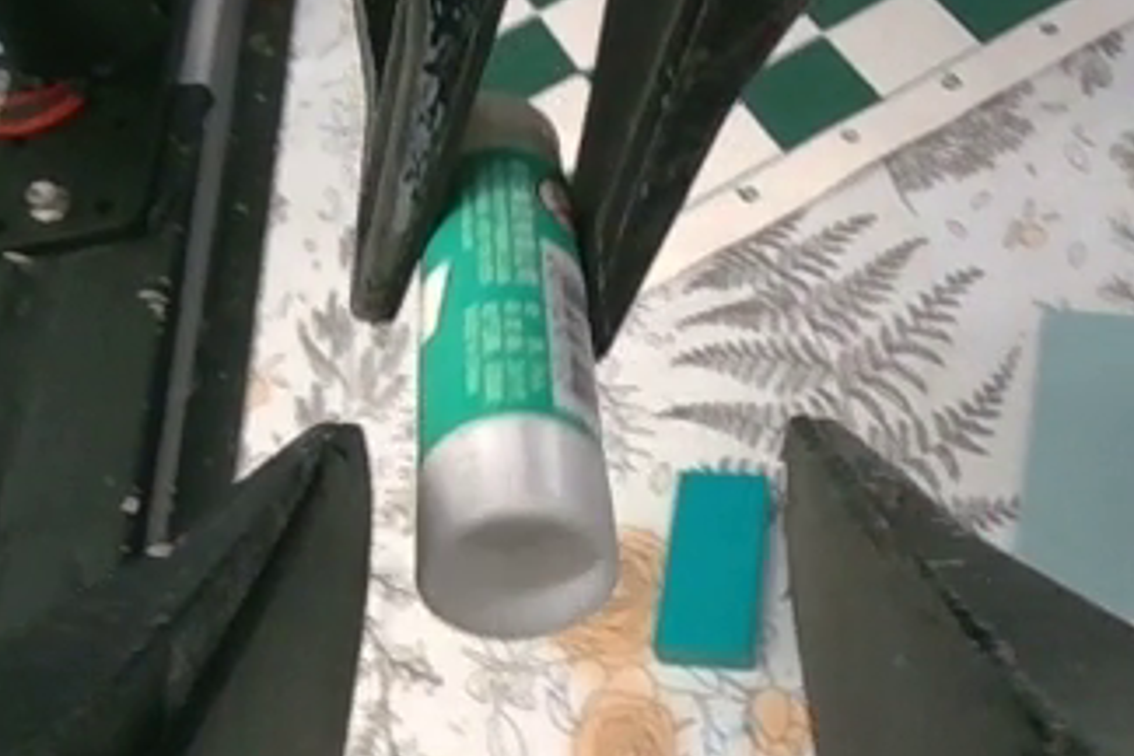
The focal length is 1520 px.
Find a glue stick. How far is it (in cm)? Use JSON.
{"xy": [509, 512], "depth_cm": 14.0}
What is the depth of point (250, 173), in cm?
53.1
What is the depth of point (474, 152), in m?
0.185
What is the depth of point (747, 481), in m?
0.400
